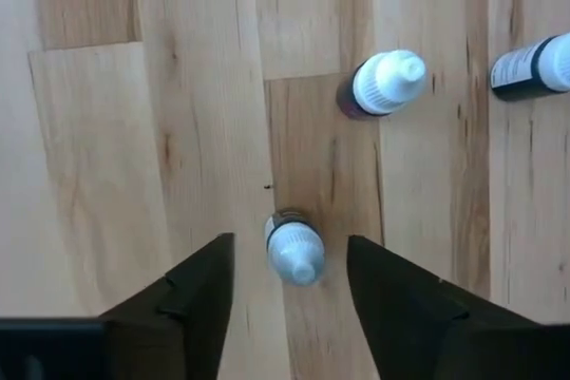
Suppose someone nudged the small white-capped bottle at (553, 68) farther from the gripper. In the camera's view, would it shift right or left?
Right
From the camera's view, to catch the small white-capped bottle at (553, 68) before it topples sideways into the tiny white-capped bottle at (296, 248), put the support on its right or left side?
Left
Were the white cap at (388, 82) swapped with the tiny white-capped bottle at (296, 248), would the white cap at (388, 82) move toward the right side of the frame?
No
